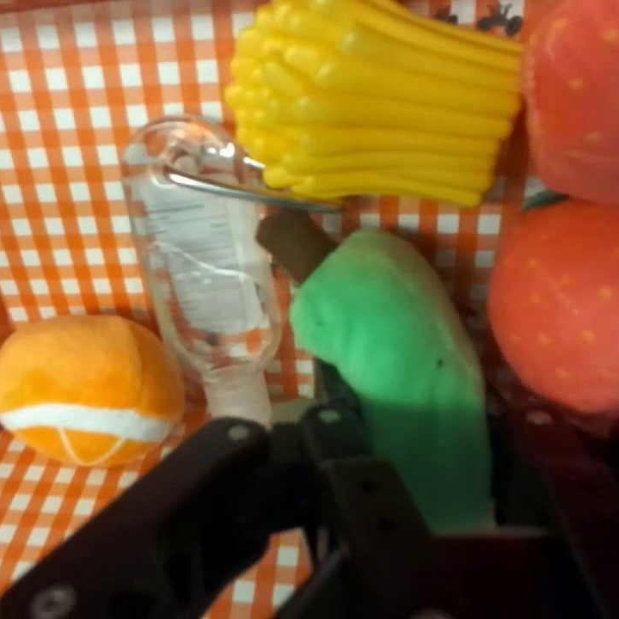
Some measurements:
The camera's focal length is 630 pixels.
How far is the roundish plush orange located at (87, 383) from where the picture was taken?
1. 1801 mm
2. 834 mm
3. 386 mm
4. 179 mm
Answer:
4.
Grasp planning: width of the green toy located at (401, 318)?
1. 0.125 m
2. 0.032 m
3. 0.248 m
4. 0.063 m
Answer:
2.
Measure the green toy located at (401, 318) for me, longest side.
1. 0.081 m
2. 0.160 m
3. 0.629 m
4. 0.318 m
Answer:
1.
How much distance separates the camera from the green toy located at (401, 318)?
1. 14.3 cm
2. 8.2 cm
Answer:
1.
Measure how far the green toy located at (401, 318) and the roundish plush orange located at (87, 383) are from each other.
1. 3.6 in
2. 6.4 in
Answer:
1.
